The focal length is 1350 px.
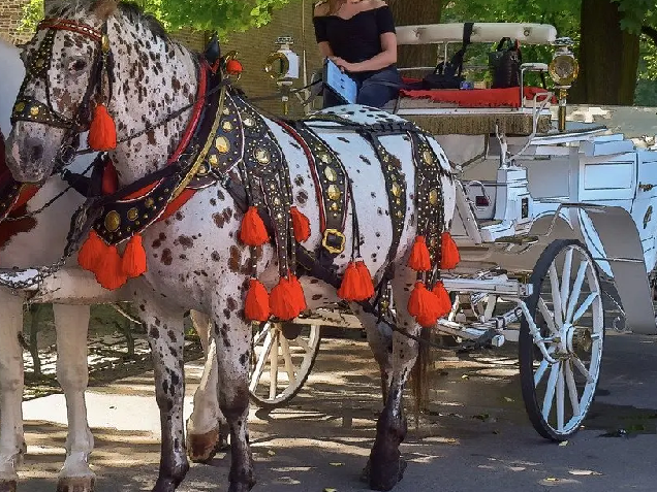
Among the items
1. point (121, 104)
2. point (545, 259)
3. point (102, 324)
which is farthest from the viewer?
point (102, 324)

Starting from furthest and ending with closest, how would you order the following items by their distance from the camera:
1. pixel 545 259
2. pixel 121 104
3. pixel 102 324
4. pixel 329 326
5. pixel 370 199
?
pixel 102 324, pixel 329 326, pixel 545 259, pixel 370 199, pixel 121 104

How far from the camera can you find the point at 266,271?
239 inches

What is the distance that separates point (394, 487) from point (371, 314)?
916mm

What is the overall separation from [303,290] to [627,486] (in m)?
2.07

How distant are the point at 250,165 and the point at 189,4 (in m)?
12.6

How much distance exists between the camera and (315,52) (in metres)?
33.4

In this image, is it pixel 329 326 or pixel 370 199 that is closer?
pixel 370 199

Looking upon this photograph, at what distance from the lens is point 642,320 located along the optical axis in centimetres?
936

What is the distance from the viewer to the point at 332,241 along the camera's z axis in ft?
20.9

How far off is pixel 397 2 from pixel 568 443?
508 cm

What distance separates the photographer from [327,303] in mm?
6777

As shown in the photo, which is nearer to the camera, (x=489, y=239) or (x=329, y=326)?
(x=489, y=239)

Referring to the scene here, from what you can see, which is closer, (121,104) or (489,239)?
(121,104)

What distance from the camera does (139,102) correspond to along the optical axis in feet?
18.3

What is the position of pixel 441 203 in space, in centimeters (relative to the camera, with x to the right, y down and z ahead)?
(60, -23, 723)

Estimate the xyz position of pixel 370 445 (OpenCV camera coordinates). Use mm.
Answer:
(244, 1169, 7943)

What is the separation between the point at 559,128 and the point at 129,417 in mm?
3342

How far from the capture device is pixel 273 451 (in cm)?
771

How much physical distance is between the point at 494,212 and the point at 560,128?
110 cm

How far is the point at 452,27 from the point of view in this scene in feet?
28.9

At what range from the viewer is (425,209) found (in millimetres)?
7076

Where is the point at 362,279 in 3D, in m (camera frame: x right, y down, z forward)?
(0.16, 0.16, 6.37)
